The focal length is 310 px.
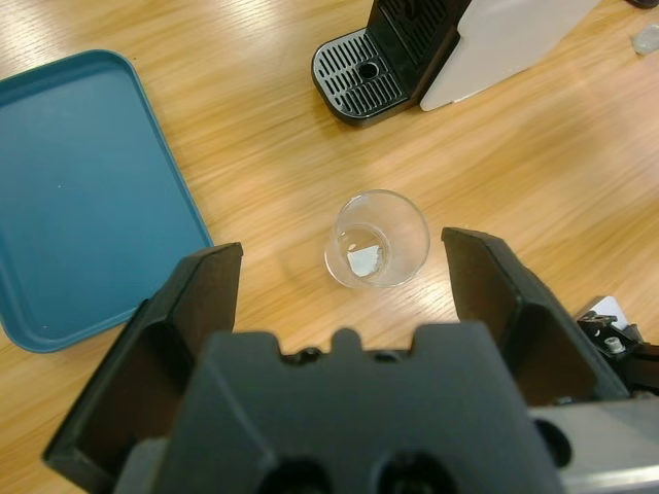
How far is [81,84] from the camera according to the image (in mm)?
272

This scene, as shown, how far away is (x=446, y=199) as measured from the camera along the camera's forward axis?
0.322 m

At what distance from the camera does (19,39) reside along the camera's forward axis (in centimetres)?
26.6

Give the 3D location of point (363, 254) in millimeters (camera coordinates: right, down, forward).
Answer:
(27, -12, 298)

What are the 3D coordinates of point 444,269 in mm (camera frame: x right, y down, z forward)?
(110, 2, 312)

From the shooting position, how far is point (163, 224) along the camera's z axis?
0.271m

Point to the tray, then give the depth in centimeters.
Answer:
(81, 197), 26.2 centimeters

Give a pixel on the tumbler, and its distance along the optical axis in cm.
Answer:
[376, 239], 30.2 cm

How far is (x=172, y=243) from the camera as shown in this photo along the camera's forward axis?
0.887 ft

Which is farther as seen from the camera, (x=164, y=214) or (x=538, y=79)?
(x=538, y=79)

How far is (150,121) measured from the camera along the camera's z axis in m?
0.277

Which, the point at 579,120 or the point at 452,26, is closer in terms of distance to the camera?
the point at 452,26

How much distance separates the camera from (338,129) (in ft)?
1.018

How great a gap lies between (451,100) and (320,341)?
0.285 meters

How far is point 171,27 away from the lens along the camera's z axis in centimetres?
29.3

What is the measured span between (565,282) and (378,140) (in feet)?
0.839

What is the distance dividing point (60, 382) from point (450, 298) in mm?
350

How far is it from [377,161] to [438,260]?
0.393 ft

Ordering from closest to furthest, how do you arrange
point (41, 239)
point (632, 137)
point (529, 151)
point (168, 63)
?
point (41, 239)
point (168, 63)
point (529, 151)
point (632, 137)
